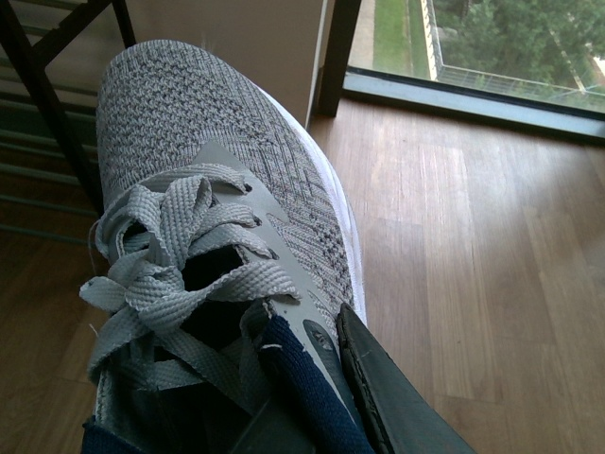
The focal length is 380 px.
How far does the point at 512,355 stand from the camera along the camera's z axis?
67.3 centimetres

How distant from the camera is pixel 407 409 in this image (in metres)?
0.063

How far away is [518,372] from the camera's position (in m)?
0.658

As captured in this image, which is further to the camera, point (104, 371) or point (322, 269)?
point (322, 269)

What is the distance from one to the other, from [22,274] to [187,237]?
0.795 m

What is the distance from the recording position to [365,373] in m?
0.069

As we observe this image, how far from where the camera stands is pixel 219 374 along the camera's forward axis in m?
0.087

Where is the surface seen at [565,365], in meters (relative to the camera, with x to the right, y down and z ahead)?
(0.476, 0.243, 0.675)

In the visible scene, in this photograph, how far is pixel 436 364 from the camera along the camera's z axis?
2.140ft

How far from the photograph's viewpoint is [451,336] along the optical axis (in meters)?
0.678

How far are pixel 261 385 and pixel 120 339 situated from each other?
1.28 inches

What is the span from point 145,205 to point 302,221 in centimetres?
5.2

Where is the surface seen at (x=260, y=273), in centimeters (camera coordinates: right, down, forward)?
(-0.9, 0.9, 7.8)

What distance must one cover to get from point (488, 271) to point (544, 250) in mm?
159

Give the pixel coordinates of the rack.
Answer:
[58,95]

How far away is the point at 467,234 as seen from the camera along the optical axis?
805mm

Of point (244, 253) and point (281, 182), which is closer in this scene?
point (244, 253)

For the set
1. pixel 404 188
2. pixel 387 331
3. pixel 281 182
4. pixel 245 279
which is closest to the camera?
pixel 245 279
